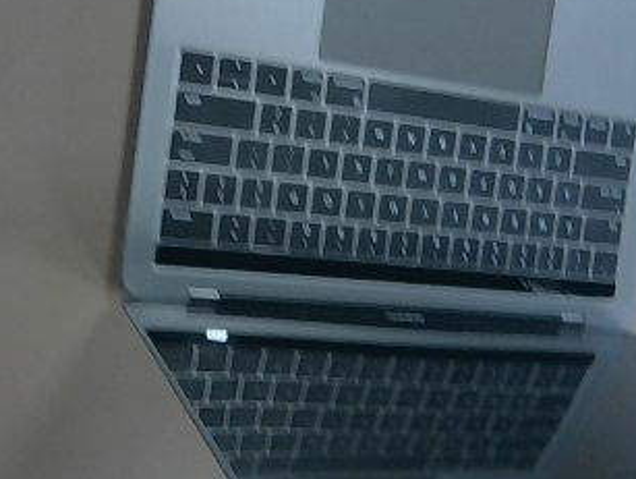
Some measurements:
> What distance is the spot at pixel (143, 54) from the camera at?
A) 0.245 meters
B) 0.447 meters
B
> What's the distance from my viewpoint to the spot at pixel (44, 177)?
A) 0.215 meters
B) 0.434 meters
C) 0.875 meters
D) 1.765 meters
B
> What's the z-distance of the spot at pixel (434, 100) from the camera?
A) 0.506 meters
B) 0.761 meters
A
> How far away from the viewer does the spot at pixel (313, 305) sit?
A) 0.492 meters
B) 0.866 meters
A
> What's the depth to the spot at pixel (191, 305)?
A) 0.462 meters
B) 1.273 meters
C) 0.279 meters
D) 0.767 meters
A
